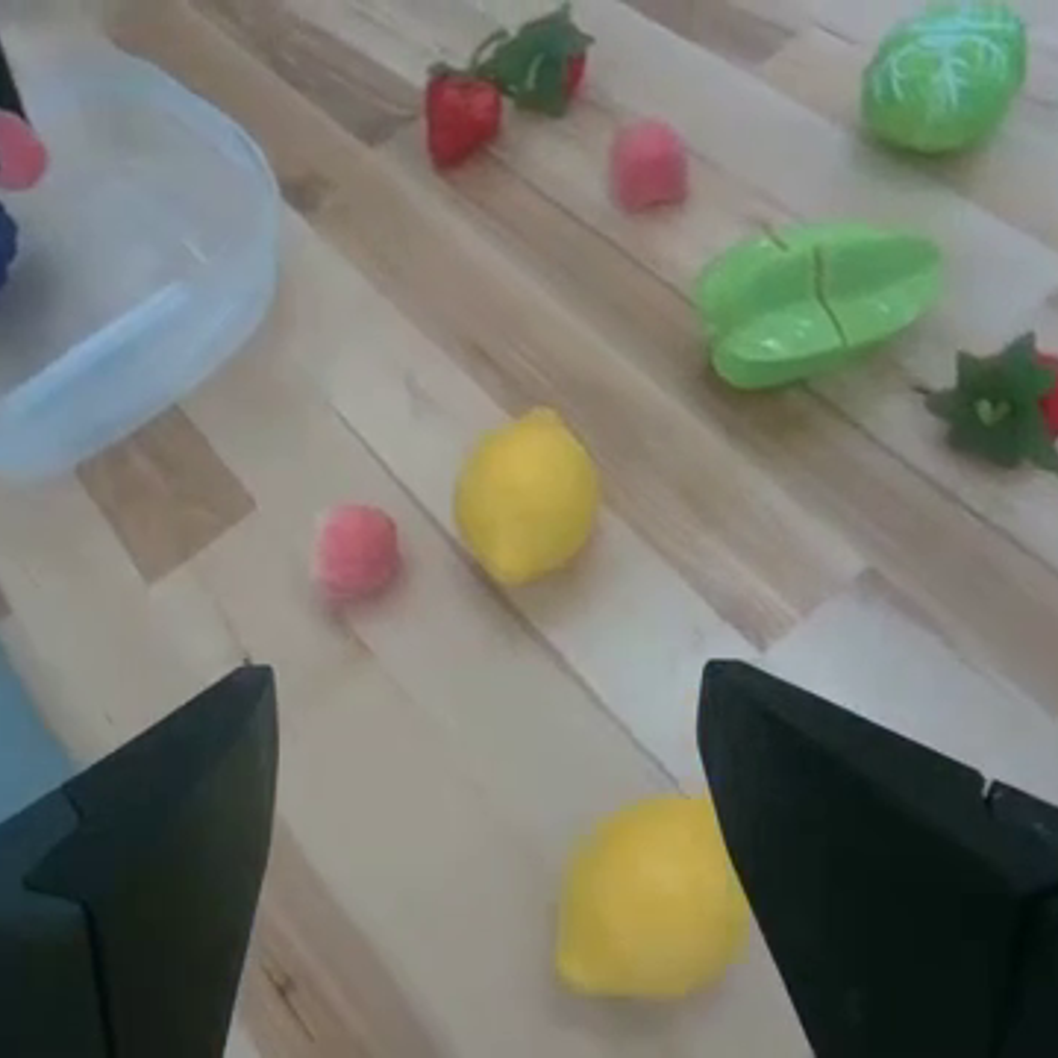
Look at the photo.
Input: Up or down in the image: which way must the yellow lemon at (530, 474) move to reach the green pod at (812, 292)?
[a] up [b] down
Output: [a]
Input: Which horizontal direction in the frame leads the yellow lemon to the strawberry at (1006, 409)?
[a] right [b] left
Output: [a]
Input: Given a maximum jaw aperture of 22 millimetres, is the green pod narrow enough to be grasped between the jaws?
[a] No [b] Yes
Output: [a]
